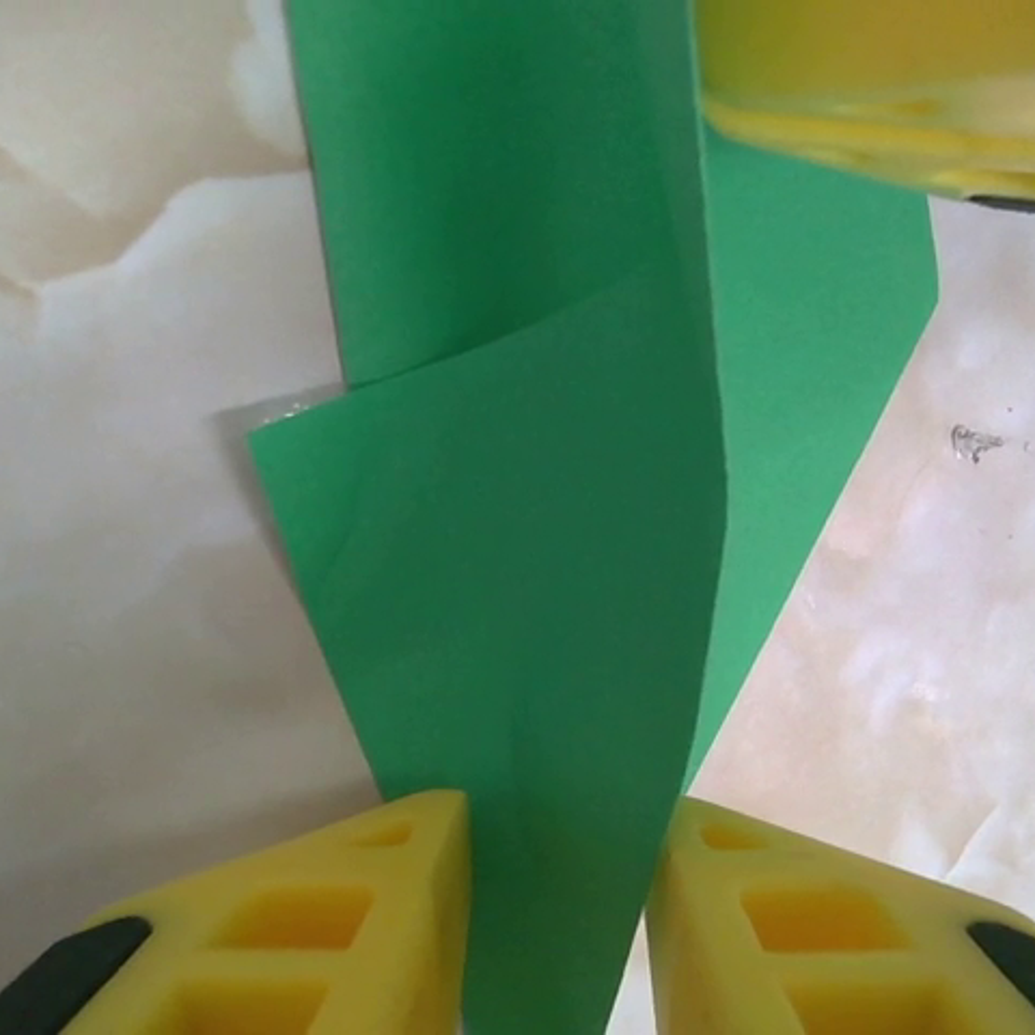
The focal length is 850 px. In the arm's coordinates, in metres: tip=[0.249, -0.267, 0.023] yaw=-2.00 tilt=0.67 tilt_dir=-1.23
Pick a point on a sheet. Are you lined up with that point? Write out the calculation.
Sheet: at (525, 540)
Going straight down, the gripper lands at: (560, 834)
Error right in the image: about -0.008 m
Error up in the image: about 0.033 m
Image right, in the arm's axes = (cos(yaw), sin(yaw)) = (cos(-2.00), sin(-2.00)) = (-0.416, -0.909)
Image up, in the arm's axes = (-sin(yaw), cos(yaw)) = (0.909, -0.416)
Move = error right * image right + error up * image up = -0.008 * (-0.416, -0.909) + 0.033 * (0.909, -0.416) = (0.033, -0.006) m
New position = tip + move = (0.249, -0.267) + (0.033, -0.006) = (0.282, -0.273) m
Distance to move = sqrt(0.033^2 + (-0.006)^2) = 0.034 m
Lined up (within 0.02 m)? 0.034 >= 0.02, so no
